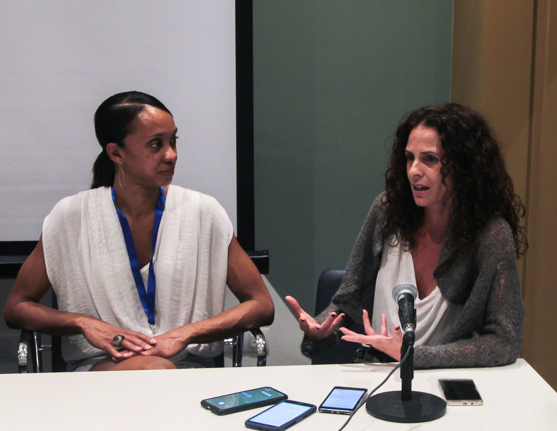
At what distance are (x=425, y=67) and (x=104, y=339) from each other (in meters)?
2.01

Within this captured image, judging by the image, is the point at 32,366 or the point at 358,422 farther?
the point at 32,366

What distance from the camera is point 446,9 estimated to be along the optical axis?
2.78m

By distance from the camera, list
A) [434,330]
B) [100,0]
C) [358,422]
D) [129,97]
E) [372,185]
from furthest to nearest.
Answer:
[372,185] > [100,0] > [129,97] > [434,330] > [358,422]

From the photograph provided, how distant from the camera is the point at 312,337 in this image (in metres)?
1.66

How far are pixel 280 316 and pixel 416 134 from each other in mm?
1358

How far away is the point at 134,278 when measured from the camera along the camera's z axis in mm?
2008

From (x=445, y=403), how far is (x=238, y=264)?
108cm

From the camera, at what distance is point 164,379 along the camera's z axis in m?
1.35

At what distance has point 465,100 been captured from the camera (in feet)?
8.71

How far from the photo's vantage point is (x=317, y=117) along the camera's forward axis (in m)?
2.77

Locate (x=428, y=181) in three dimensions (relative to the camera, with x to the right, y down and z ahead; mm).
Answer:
(451, -101, 1662)

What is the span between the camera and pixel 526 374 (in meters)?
1.34

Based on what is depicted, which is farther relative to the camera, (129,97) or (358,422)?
(129,97)

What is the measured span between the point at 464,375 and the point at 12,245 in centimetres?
196

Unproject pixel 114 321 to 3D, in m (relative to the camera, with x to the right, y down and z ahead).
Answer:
(-0.58, 0.38, 1.97)

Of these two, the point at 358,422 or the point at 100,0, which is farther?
the point at 100,0

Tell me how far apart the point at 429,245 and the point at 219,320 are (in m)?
0.75

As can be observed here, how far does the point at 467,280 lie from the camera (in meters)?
1.61

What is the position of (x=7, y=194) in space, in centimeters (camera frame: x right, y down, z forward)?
(-118, -9, 241)

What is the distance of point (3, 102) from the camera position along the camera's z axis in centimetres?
239

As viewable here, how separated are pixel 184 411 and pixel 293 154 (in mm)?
1783

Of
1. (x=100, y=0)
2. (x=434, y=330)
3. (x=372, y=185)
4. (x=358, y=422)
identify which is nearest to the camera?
(x=358, y=422)
